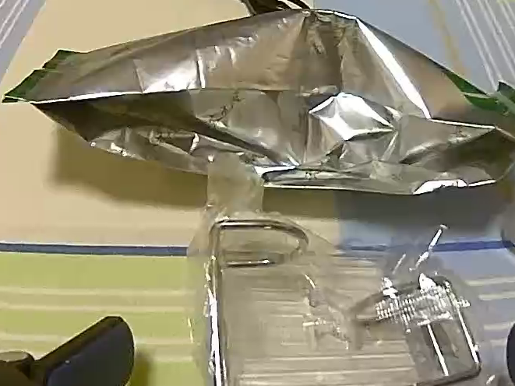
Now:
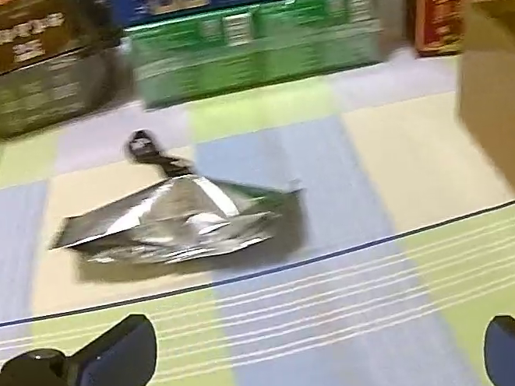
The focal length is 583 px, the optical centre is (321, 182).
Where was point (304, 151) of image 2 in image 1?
[496, 41]
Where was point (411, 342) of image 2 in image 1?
out of view
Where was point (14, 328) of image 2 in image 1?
out of view
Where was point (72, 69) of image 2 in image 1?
out of view
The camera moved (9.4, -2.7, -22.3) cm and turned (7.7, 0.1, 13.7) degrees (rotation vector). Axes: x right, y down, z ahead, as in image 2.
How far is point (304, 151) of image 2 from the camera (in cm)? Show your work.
In image 1: (496, 41)
Lens distortion: too large to triangulate
Depth: about 53.0 cm
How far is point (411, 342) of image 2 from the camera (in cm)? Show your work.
In image 1: out of view, so can't triangulate
Depth: about 37.0 cm
